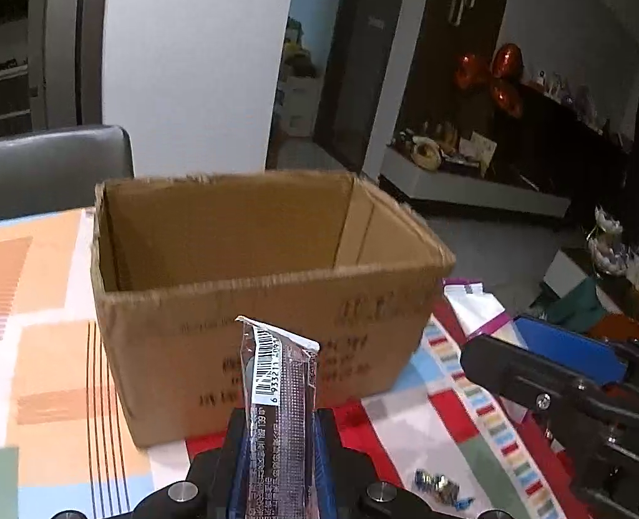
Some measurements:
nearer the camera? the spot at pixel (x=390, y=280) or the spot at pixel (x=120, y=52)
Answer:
spot at pixel (x=390, y=280)
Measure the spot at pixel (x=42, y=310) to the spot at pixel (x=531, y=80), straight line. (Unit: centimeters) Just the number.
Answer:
334.9
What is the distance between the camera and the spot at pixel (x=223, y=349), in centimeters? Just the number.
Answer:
21.2
